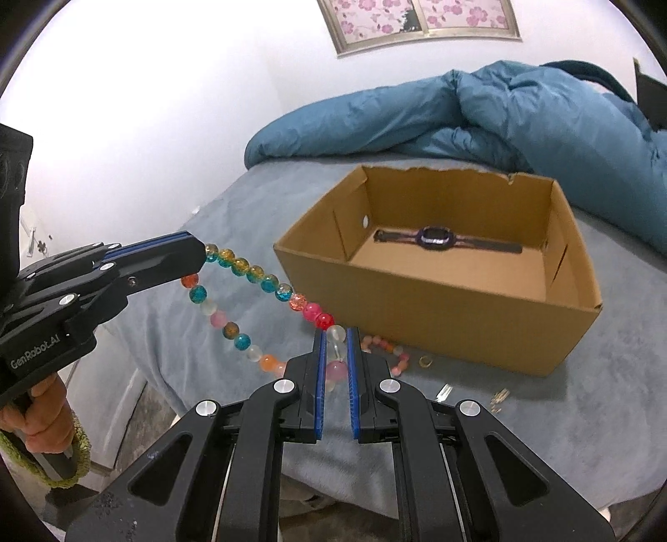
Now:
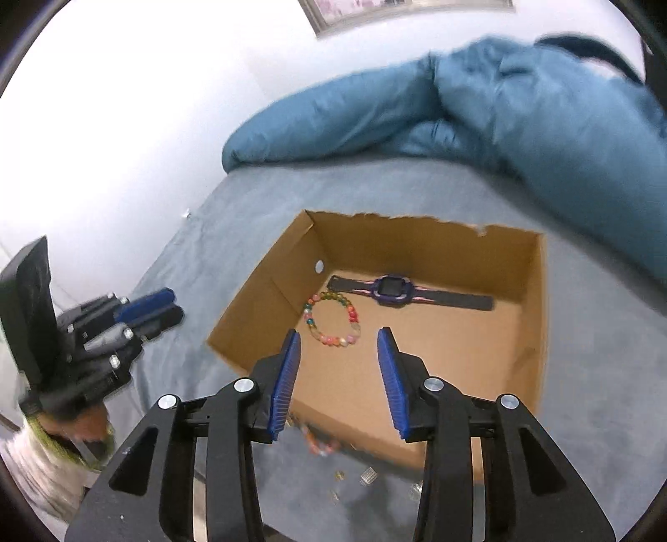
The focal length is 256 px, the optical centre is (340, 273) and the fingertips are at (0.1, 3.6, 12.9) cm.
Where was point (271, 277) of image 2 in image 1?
[333, 209]
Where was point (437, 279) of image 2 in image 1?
[471, 232]
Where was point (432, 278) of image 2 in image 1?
[468, 231]
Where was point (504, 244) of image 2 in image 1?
[529, 192]
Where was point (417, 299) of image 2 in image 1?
[458, 244]
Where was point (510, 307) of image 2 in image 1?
[535, 252]
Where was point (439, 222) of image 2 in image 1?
[478, 173]
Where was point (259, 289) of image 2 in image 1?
[324, 214]
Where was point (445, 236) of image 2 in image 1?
[482, 186]
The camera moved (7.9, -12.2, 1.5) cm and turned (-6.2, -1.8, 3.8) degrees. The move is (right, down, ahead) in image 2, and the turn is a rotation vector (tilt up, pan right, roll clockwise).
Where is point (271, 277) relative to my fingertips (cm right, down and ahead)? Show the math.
In image 1: (333, 209)
Lens distortion: small
Without the rotation = (333, 209) rotated by (6.2, 1.8, -3.8) degrees = (336, 179)
Shift in y = 179 - 277 = -98 px
Pixels from centre = 179 - 273 = -94 px
Depth = (focal length * move down - pixels from centre * move ahead) / shift = (256 * (-12.2) - (-94) * 1.5) / (-98) = (-3123.2 - (-141)) / (-98) = -2982.2 / (-98) = 30.4 cm
Right of the camera ~ -8.5 cm
Down from the camera ~ 0.4 cm
Offset = (right, down, depth) - fingertips = (-8.5, 0.4, 30.4) - (0.1, 3.6, 12.9) = (-8.6, -3.2, 17.5) cm
Is that point where the fingertips would close? no
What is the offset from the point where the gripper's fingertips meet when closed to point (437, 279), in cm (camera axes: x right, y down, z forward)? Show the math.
In image 1: (471, 232)
Lens distortion: too large to triangulate
Estimated depth ~ 31.8 cm
Right of the camera ~ 12.6 cm
Down from the camera ~ 0.8 cm
Offset = (right, down, depth) - fingertips = (12.6, 0.8, 31.8) - (0.1, 3.6, 12.9) = (12.5, -2.8, 18.9) cm
Is that point where the fingertips would close? no
